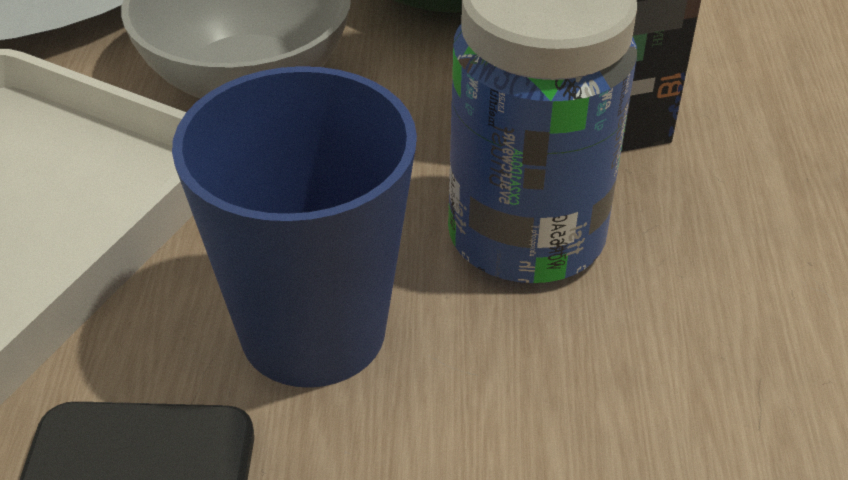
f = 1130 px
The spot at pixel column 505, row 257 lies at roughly 0.40 meters from the camera.
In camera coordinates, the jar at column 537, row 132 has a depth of 0.36 meters.
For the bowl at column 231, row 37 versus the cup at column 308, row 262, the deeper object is the bowl.
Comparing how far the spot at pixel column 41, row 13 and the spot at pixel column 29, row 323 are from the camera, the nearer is the spot at pixel column 29, row 323.
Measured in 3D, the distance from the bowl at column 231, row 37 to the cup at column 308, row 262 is 0.23 meters.
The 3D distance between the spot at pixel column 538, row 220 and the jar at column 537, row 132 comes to 0.04 meters.
